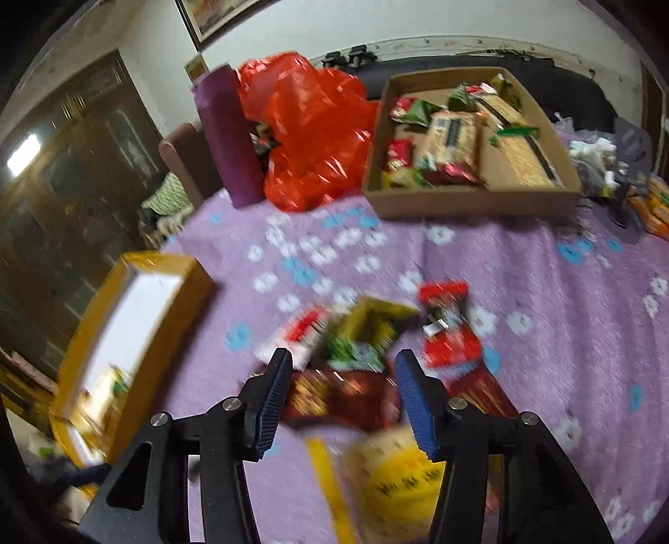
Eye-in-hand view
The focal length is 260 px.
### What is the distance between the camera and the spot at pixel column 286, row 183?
30.2cm.

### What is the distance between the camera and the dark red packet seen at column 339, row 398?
13.5cm.

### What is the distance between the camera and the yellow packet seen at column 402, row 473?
9.9cm.

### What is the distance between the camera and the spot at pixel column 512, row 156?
18.7cm.

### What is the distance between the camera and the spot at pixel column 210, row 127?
26.9cm.

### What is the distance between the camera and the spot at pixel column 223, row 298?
25.1cm.

